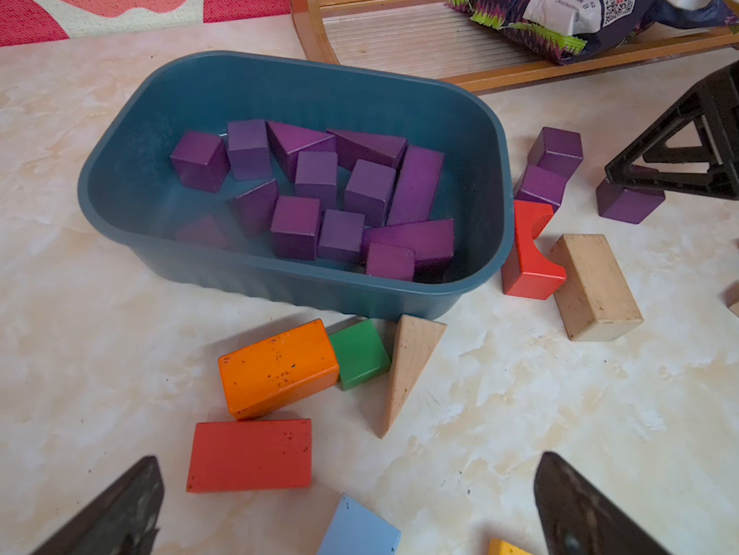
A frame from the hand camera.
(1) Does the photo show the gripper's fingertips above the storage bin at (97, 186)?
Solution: No
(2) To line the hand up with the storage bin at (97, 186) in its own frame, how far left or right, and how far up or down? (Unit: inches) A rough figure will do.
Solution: Left 6 in / up 1 in
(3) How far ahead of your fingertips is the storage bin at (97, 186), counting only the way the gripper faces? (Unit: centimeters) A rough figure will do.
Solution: Around 14 cm
